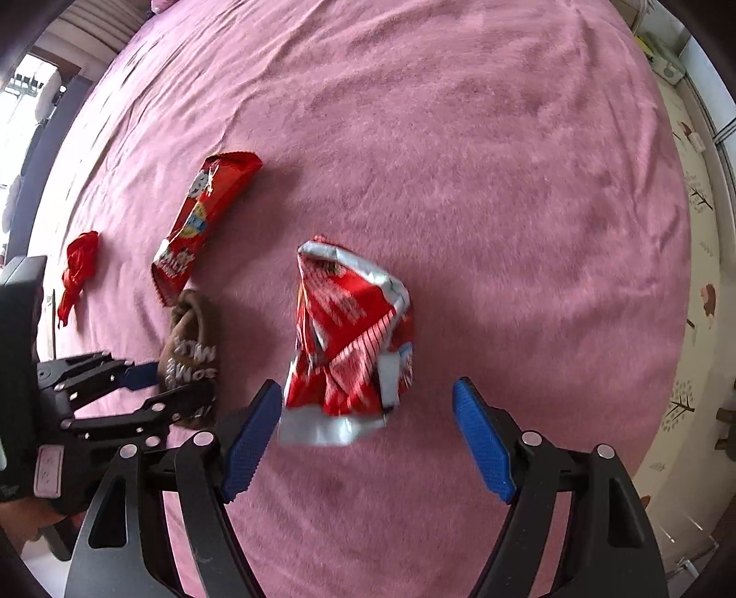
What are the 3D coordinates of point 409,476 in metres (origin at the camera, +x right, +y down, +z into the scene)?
(0.023, 0.089, 0.130)

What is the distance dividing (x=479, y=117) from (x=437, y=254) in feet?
0.297

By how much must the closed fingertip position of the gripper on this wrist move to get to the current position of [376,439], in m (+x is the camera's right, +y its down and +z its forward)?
(0.004, 0.031, 0.006)

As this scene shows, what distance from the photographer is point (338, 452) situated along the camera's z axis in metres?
0.140

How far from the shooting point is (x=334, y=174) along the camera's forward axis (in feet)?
0.479

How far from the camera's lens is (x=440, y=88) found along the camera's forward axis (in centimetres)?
13.2

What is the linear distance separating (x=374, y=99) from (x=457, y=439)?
0.665 feet

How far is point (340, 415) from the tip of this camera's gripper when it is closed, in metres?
0.019

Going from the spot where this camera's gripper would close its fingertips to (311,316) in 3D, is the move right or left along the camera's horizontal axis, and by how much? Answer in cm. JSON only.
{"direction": "left", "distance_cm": 2.4}

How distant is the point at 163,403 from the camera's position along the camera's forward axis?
125 mm

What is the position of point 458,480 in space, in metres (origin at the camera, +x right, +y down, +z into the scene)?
(0.049, 0.091, 0.125)

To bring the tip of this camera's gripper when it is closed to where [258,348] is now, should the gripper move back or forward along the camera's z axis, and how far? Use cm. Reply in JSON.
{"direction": "forward", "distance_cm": 2.4}

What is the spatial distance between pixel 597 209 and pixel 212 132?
0.281 metres

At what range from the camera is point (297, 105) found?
0.509 feet

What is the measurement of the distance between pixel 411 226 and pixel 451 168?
4.0 cm

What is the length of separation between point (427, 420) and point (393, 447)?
0.076 ft

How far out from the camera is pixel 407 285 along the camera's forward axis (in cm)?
13.5

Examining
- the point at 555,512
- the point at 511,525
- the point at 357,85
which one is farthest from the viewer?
the point at 357,85

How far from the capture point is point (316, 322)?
0.116m

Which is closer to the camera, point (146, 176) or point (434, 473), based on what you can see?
point (434, 473)

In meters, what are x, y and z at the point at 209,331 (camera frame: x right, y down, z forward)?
(-0.095, 0.014, 0.153)

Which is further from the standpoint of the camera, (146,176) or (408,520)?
(146,176)

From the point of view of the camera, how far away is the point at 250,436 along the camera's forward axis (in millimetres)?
80

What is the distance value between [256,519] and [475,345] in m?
0.189

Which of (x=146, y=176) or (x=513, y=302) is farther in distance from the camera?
(x=146, y=176)

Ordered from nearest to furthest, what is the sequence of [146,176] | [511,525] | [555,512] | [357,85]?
[511,525] < [555,512] < [357,85] < [146,176]

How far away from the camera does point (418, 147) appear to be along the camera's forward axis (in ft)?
0.444
